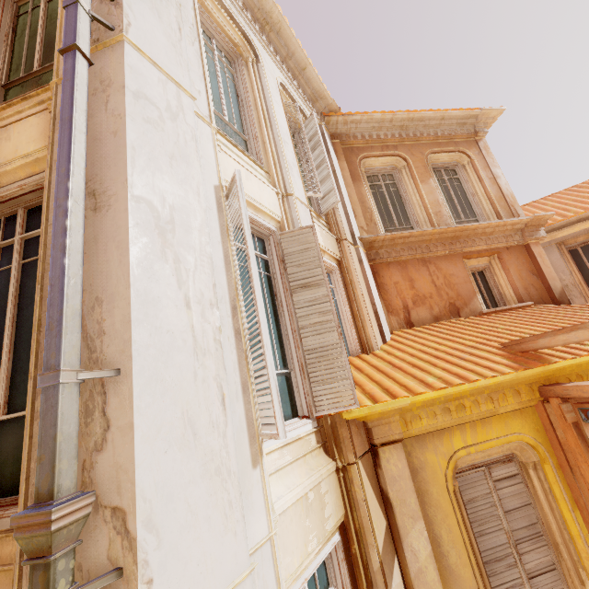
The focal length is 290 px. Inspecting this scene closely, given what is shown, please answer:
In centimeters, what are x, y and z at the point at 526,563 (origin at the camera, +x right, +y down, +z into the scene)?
(325, 377, 412)

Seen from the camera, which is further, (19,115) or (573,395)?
(573,395)

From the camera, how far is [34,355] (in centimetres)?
182

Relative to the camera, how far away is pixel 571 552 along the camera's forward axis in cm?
410

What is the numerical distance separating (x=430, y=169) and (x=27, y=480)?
1040 cm

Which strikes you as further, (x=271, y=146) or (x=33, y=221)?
(x=271, y=146)

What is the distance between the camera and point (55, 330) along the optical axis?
4.76 ft

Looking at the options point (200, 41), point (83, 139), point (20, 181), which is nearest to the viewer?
point (83, 139)

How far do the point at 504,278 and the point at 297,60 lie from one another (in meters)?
7.80

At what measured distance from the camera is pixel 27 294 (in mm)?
2607

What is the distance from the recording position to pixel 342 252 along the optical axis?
21.1 feet

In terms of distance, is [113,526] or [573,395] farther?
[573,395]

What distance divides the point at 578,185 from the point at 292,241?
14381mm

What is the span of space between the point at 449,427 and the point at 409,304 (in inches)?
141

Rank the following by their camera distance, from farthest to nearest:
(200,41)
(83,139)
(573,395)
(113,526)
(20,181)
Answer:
(573,395)
(200,41)
(20,181)
(83,139)
(113,526)

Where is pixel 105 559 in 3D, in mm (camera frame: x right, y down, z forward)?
(-856, 1198, 1333)

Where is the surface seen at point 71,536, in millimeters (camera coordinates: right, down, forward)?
(-933, 1010, 1231)

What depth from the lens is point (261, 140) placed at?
5.05 m

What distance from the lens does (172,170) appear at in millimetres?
2344

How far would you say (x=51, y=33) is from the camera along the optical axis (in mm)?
3691

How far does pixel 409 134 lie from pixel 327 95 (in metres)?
2.98

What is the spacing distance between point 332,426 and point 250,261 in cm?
231

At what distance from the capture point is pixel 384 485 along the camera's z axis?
12.9ft
